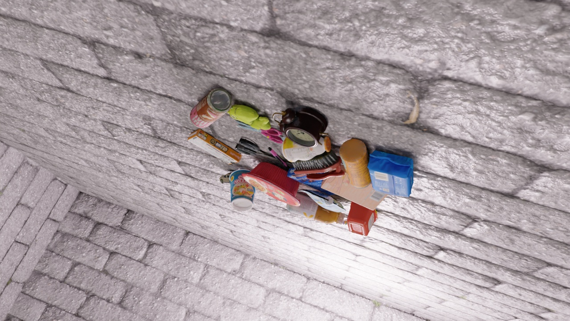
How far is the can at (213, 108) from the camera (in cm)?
94.7
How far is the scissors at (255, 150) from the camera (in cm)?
114.5
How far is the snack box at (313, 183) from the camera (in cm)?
112.7
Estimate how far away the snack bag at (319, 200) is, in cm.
120.4
